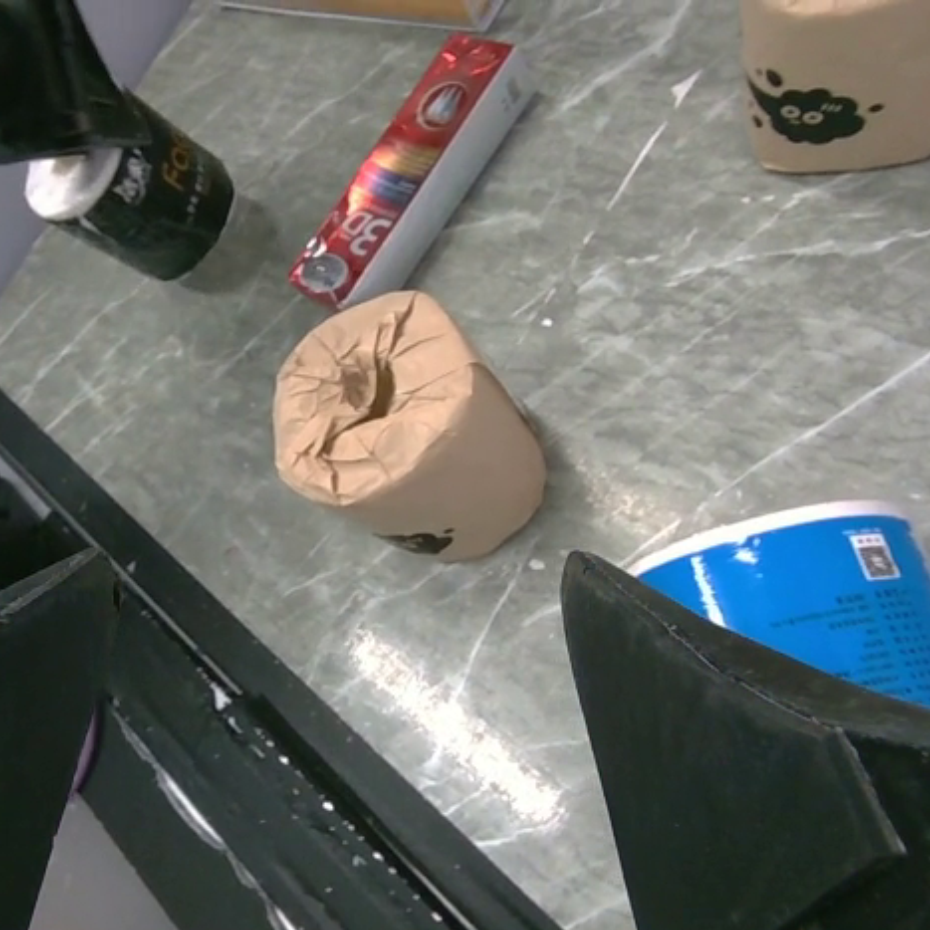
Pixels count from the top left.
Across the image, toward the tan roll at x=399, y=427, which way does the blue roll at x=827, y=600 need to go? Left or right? left
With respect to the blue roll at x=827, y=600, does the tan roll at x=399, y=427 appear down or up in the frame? up
